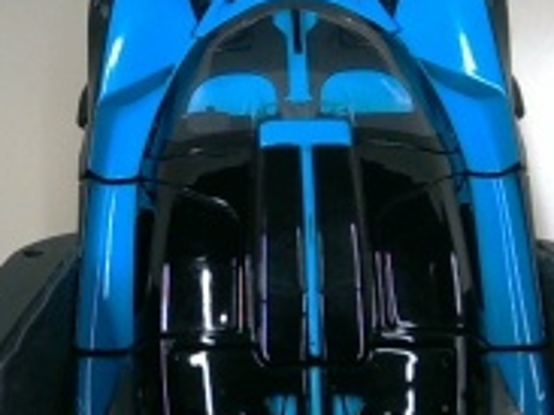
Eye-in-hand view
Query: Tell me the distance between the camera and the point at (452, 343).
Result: Roughly 81 mm
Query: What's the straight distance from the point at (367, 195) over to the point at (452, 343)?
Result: Roughly 21 mm
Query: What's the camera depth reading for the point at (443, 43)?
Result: Roughly 95 mm
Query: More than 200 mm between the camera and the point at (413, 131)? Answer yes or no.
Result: No
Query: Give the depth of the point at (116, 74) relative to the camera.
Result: Roughly 93 mm
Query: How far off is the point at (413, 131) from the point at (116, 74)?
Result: Roughly 42 mm
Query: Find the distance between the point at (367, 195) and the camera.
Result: Roughly 86 mm
